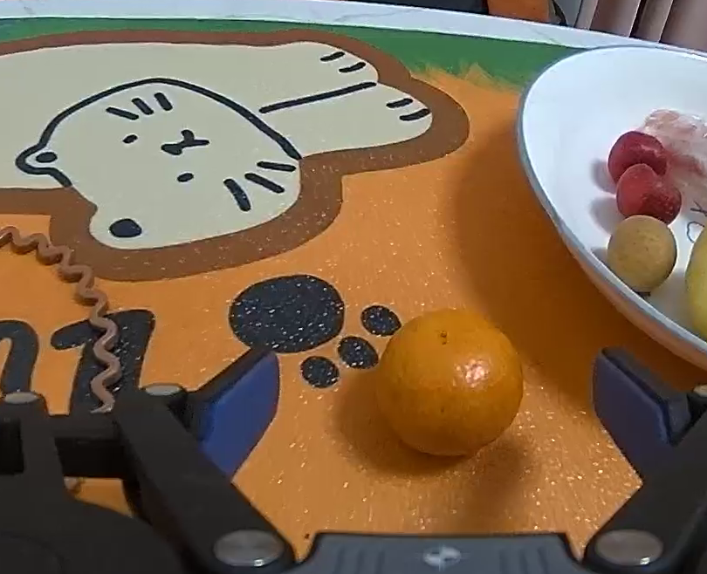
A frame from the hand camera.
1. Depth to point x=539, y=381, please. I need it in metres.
~0.201m
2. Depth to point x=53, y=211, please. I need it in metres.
~0.234m
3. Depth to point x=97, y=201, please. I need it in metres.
~0.241m
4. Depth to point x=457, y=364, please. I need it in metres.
~0.164m
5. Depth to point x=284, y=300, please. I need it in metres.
~0.217m
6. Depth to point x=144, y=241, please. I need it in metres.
~0.229m
